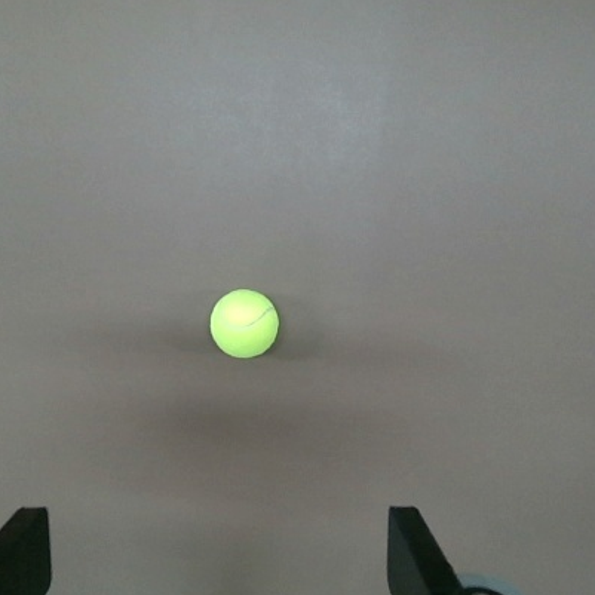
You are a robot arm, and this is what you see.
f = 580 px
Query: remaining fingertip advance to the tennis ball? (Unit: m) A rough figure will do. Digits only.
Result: 0.37
